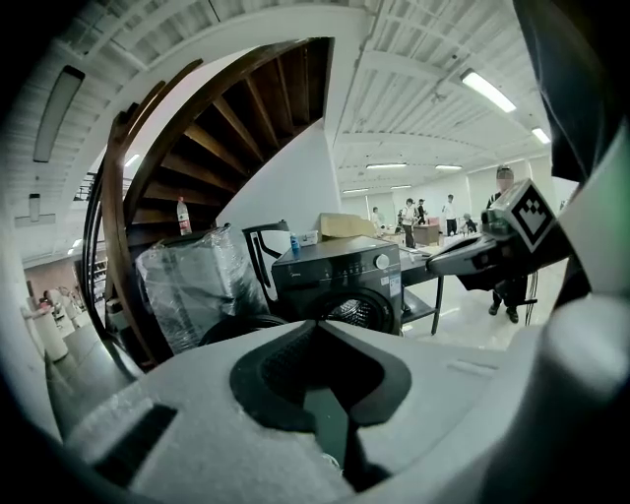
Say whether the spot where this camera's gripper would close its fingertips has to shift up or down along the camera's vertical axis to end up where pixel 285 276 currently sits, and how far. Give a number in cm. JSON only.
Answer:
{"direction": "down", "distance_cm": 6.6}

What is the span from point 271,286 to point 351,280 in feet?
3.612

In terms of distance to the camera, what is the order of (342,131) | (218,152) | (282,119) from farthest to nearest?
(342,131) > (282,119) > (218,152)

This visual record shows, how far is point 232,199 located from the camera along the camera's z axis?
72.09 inches

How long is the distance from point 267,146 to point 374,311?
2.101 m

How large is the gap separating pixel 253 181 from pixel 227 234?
1.359 meters

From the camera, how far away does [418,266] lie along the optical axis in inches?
41.36

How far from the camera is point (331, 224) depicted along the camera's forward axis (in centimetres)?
147.2

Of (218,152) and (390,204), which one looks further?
(390,204)

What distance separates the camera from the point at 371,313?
2.307 feet

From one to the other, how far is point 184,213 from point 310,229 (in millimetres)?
1483

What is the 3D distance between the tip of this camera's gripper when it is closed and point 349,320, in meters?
0.710

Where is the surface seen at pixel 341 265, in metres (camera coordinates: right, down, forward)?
(0.108, 0.068, 0.632)

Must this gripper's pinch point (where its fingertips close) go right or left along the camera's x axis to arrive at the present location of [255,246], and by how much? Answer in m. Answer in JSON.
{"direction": "left", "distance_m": 0.628}

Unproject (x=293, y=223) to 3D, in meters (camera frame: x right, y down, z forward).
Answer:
(-0.296, -0.342, 1.955)

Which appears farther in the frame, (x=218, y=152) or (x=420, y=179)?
(x=420, y=179)

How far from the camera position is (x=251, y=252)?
1.465 m

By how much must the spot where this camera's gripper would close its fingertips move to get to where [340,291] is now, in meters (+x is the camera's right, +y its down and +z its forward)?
(0.100, 0.137, 0.539)

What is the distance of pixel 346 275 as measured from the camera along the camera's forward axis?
637 mm

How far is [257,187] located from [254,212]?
0.337 metres

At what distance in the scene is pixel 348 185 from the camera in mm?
4939

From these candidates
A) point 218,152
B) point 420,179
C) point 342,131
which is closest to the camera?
point 218,152

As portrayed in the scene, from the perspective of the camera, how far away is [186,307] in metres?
0.628

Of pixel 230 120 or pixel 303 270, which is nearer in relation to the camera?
pixel 303 270

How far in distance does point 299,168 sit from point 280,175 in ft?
0.925

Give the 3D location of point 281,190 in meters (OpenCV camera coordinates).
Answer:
(-0.464, -0.787, 1.875)

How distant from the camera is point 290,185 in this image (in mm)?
1882
